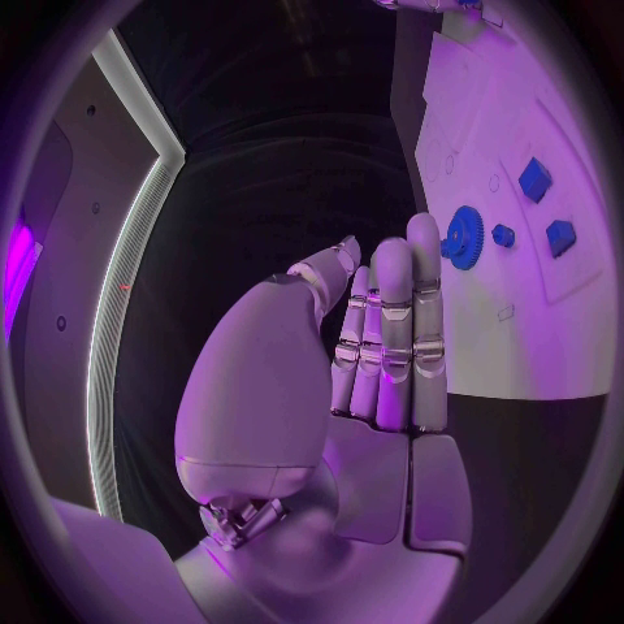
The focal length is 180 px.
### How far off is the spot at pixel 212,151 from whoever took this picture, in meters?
1.085 metres from the camera.

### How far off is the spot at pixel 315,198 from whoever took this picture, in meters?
0.702 metres from the camera.

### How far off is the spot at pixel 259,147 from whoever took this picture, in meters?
0.917 metres from the camera.

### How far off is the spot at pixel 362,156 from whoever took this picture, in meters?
0.733 metres from the camera.

